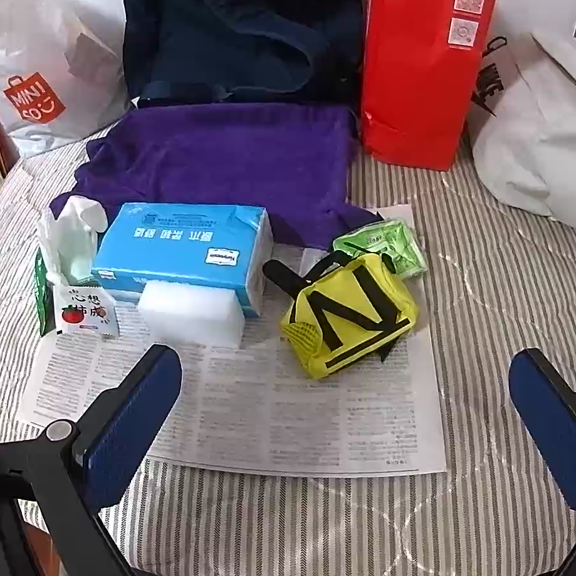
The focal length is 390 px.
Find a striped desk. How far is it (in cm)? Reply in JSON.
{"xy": [526, 289], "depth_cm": 35.3}
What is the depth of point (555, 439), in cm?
7.5
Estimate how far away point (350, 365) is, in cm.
30.1
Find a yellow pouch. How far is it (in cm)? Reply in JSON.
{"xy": [348, 314], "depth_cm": 30.7}
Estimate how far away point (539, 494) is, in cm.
22.4
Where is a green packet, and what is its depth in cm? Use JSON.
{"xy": [382, 245], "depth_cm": 34.4}
